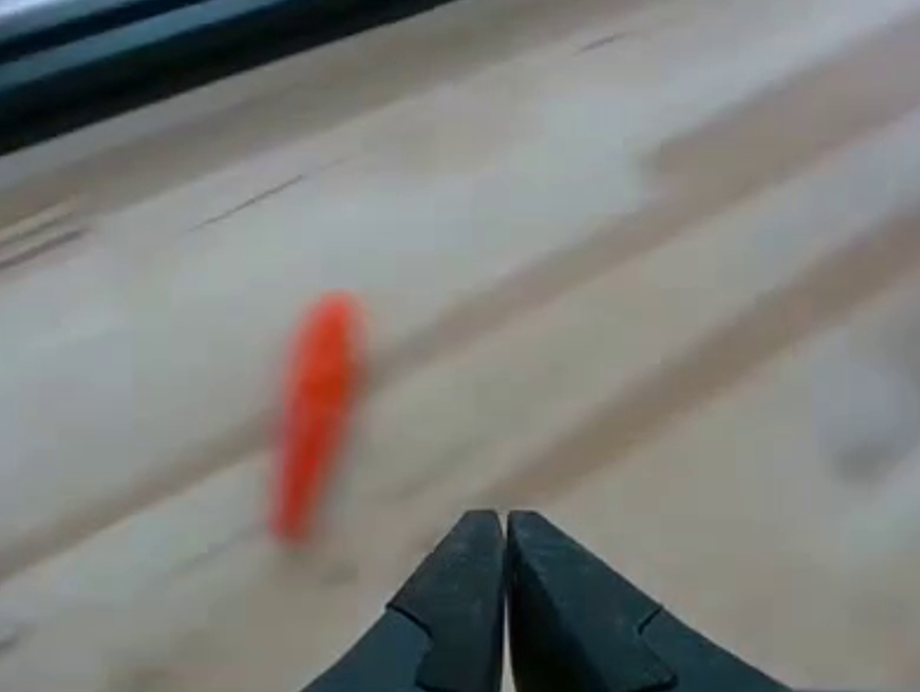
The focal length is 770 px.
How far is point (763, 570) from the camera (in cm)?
19.3
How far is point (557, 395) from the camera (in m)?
0.197
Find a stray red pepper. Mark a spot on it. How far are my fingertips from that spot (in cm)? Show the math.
Where the fingertips would meet: at (509, 551), depth ≈ 11.0 cm
Stray red pepper: at (310, 416), depth ≈ 18.2 cm
Forward = object depth - fingertip depth = 18.2 - 11.0 = 7.2 cm
Right of the fingertips ≈ -4.1 cm
Down from the fingertips ≈ -1.9 cm
Distance = √(forward² + right² + down²) = √(7.2² + (-4.1)² + (-1.9)²) = 8.5 cm
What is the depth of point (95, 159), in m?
0.192
